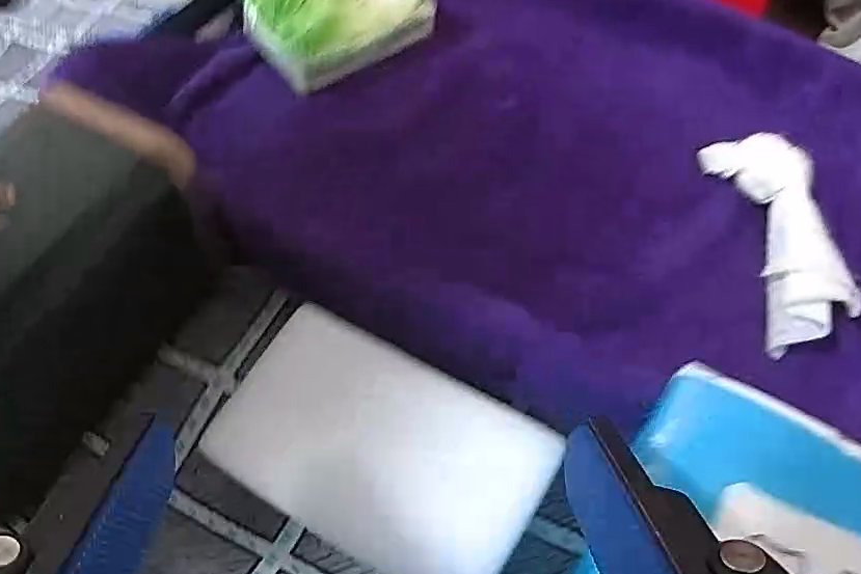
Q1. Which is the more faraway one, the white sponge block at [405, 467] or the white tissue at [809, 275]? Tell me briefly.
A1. Farther: the white tissue

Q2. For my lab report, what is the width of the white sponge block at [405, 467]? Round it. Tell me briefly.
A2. Maybe 5 cm.

